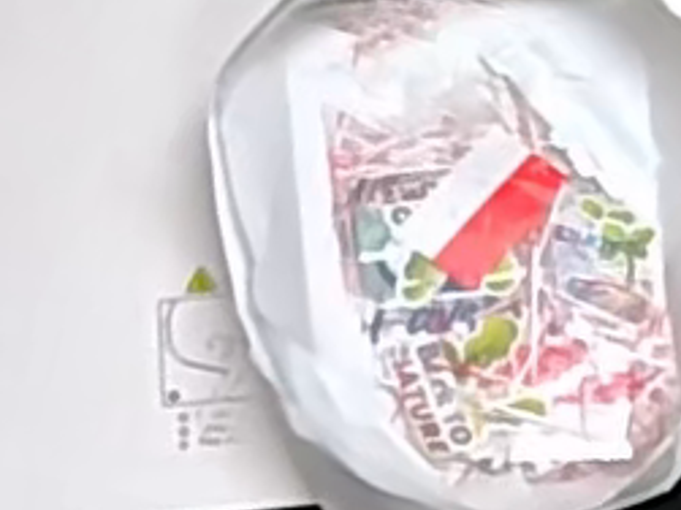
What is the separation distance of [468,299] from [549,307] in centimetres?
2.7

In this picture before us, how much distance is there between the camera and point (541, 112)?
21.12 inches

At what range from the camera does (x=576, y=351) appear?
51.3 centimetres

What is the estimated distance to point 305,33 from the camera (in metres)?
0.545

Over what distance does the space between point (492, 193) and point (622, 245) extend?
46 millimetres

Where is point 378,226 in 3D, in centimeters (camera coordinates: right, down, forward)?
(1.3, -0.9, 51.6)

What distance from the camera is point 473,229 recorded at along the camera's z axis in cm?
51.7

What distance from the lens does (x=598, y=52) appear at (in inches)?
21.21

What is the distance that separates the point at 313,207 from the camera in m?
0.529

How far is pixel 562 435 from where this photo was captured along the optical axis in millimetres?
508

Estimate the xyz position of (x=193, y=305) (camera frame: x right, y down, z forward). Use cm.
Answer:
(-4.8, 1.7, 53.6)

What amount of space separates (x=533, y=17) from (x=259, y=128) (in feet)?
0.349

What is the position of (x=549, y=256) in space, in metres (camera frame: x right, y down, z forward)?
(0.069, 0.000, 0.518)

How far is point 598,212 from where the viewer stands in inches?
20.45

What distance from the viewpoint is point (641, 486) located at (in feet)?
1.632
